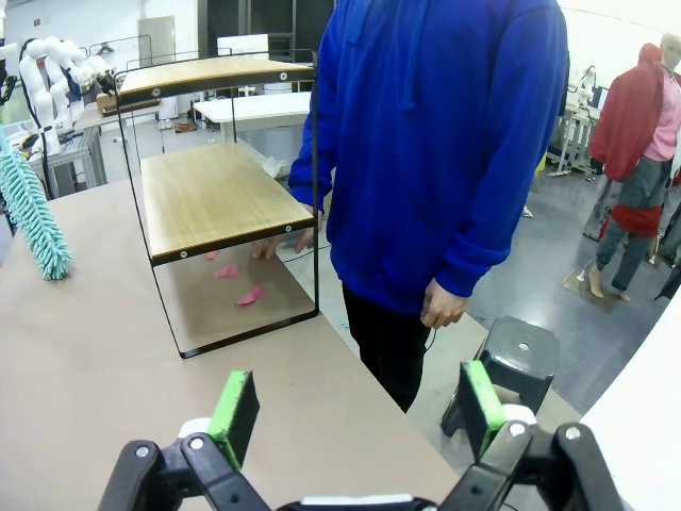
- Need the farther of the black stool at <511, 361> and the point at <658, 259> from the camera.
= point at <658, 259>
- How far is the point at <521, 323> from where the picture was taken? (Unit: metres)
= 1.211
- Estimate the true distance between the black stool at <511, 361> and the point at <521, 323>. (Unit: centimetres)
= 20.6
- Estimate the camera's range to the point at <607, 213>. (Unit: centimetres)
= 213.5
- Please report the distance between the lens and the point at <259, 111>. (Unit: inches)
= 72.7
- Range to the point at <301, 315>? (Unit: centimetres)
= 56.0
